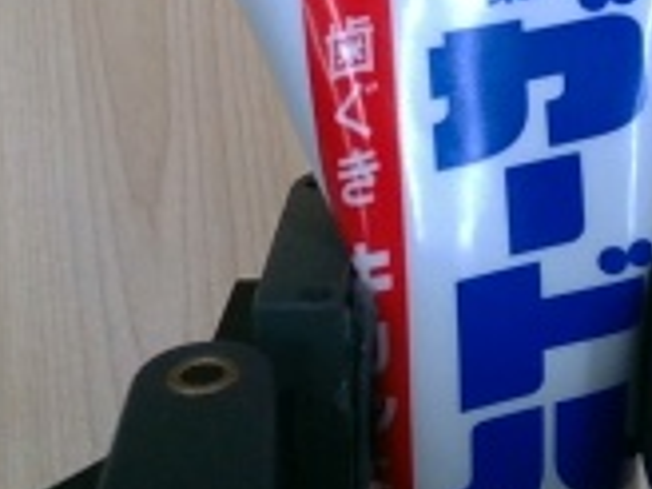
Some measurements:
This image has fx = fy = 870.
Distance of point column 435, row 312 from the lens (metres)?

0.078 m

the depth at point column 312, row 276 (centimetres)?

7.8 cm

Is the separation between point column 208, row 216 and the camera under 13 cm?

No

